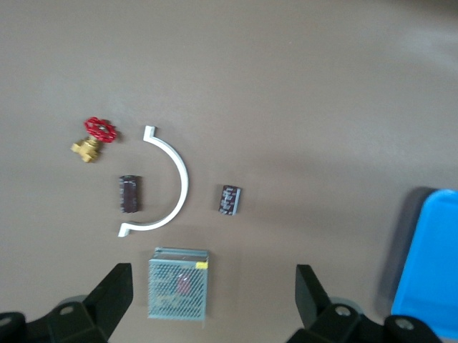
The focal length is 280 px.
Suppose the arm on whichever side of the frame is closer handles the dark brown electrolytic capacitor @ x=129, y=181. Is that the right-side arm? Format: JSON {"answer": "no"}
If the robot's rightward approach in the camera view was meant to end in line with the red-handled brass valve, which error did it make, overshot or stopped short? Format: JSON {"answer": "overshot"}
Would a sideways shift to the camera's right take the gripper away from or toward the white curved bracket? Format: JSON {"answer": "away from"}
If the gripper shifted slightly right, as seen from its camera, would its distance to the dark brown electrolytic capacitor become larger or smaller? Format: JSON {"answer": "larger"}
